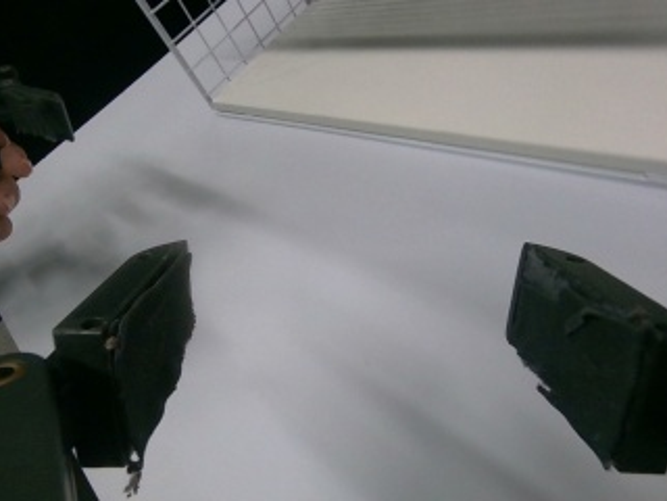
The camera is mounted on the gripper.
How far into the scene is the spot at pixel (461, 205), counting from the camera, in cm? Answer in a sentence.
The estimated depth of the spot at pixel (461, 205) from the camera is 23.3 centimetres.
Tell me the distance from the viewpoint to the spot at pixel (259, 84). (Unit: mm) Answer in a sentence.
From where the picture was taken, the spot at pixel (259, 84) is about 381 millimetres away.
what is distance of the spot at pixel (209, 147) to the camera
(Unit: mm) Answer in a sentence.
Measured from the camera, the spot at pixel (209, 147) is 375 millimetres away.
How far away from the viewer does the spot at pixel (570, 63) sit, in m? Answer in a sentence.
The spot at pixel (570, 63) is at a depth of 0.247 metres.
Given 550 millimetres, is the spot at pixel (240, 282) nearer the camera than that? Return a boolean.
True
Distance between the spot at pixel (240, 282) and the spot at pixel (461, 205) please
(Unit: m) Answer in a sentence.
Taking depth into account, the spot at pixel (240, 282) and the spot at pixel (461, 205) are 0.128 metres apart.
